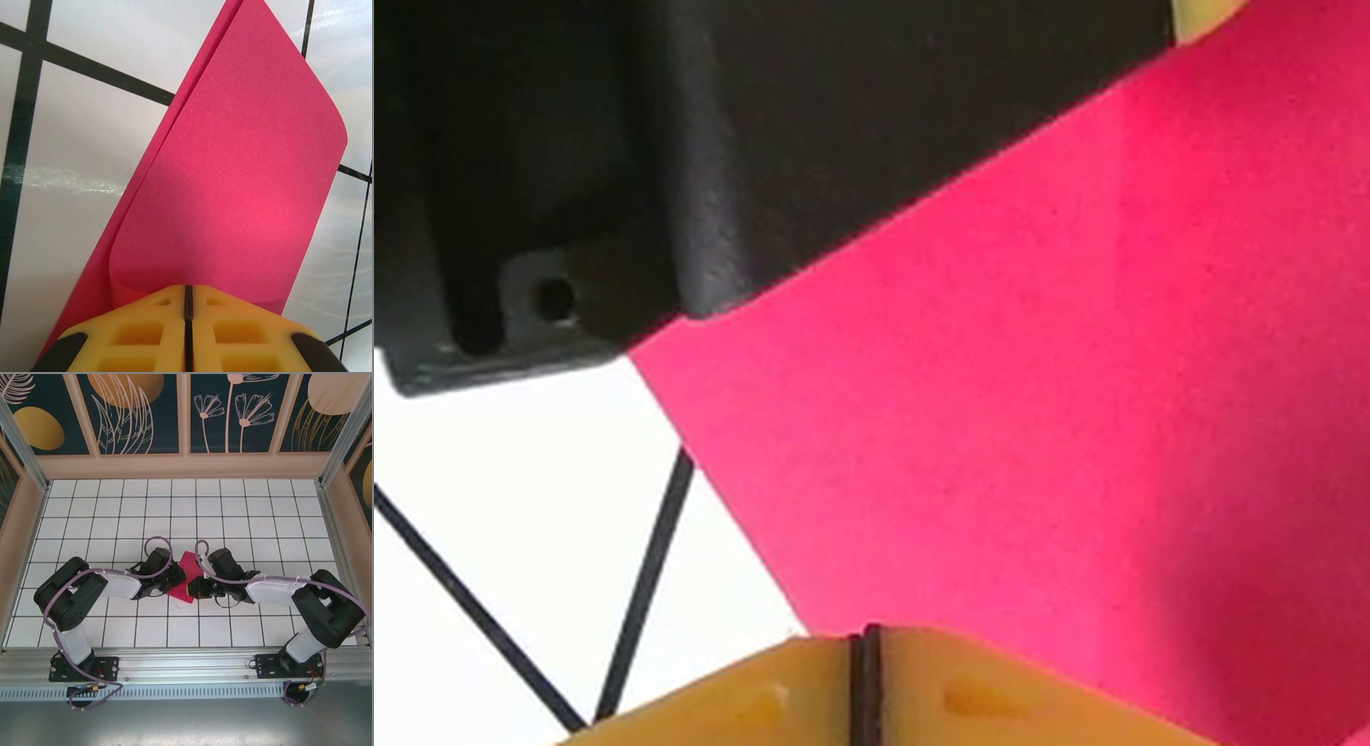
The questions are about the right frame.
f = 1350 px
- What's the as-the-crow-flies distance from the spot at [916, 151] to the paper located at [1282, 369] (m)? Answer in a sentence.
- The straight-line distance between the spot at [916, 151] and the paper located at [1282, 369] is 0.052 m.
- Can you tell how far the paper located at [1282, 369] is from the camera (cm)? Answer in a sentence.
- The depth of the paper located at [1282, 369] is 12.1 cm.
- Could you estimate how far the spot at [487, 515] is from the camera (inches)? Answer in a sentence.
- The camera is separated from the spot at [487, 515] by 8.0 in.
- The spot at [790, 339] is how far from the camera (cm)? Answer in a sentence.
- The distance from the camera to the spot at [790, 339] is 15.9 cm.
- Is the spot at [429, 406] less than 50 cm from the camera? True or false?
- true
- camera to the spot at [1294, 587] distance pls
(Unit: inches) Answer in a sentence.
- The spot at [1294, 587] is at a depth of 4.8 in.
